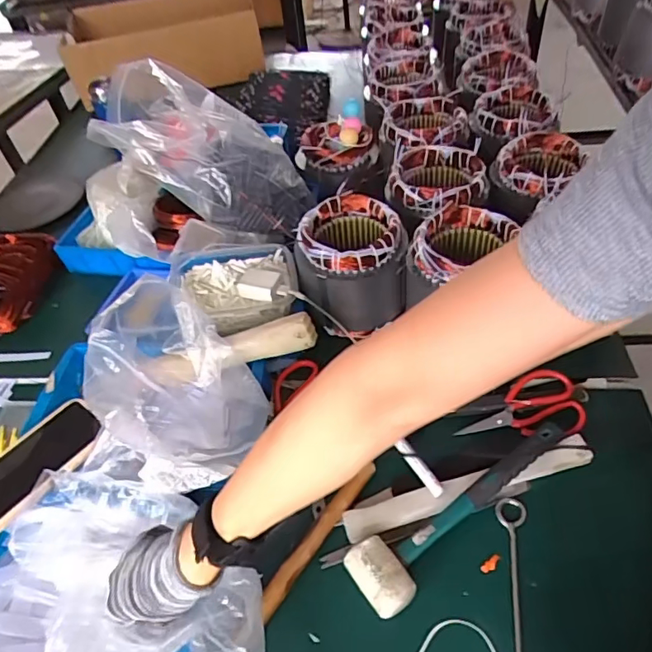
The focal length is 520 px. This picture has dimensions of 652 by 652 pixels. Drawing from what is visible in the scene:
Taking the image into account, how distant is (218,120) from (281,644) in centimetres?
65.5

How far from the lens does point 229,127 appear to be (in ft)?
2.41

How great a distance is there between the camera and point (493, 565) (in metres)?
0.54

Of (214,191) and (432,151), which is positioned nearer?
(214,191)

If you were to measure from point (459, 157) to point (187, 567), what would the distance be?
0.66m

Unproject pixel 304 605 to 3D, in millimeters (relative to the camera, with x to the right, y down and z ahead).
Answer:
(-23, 295, 540)

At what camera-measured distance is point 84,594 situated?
1.650 feet

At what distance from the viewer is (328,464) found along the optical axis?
357 millimetres

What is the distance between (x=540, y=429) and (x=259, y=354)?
352 millimetres

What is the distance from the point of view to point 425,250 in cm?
63.5

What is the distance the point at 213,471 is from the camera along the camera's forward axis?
521 mm

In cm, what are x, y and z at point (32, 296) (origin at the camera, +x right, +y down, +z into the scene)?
(-47.5, -4.7, 85.6)

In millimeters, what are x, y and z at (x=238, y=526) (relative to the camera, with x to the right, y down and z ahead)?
(-65, 150, 384)

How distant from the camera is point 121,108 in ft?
2.53

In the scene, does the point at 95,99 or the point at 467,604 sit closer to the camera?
the point at 467,604

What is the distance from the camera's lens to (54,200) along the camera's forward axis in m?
1.14

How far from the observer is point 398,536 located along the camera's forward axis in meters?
0.57

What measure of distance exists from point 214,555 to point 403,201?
54.1cm

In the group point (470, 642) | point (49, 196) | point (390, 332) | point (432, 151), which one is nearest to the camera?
point (390, 332)

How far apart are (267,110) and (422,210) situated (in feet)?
1.99

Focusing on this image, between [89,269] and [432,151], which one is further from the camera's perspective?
[89,269]

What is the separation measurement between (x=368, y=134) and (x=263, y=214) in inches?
10.99

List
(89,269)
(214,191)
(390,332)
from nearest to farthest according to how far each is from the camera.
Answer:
(390,332), (214,191), (89,269)
